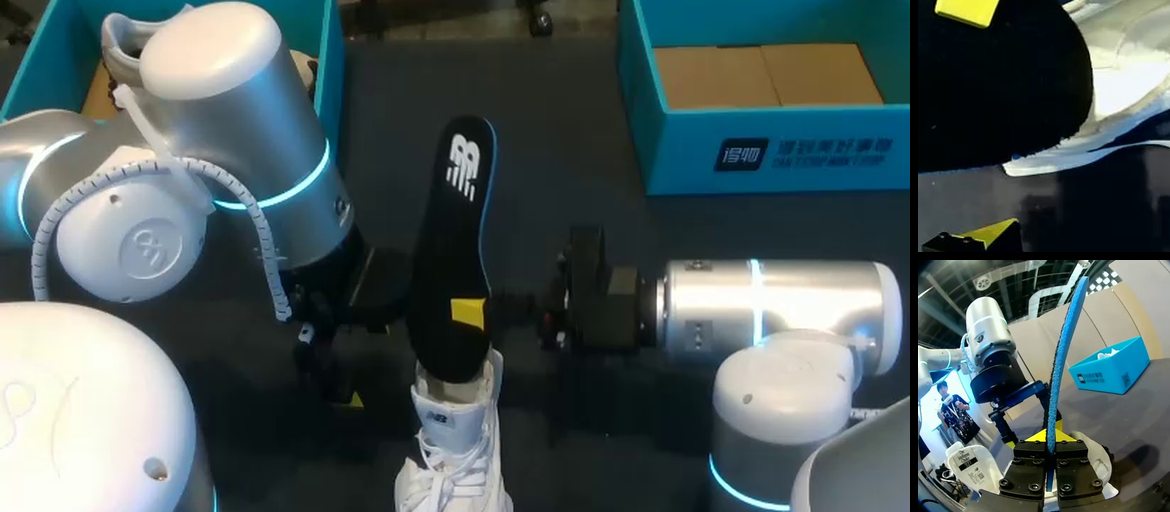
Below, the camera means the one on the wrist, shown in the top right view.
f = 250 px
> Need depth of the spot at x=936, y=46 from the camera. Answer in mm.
65 millimetres
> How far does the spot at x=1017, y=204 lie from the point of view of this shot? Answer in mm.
197 millimetres
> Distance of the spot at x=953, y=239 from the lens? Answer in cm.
8.5 centimetres
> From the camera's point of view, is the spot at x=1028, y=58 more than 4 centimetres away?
Yes
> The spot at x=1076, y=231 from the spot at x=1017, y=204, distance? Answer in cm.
5.3 centimetres
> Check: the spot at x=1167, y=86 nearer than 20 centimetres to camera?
Yes
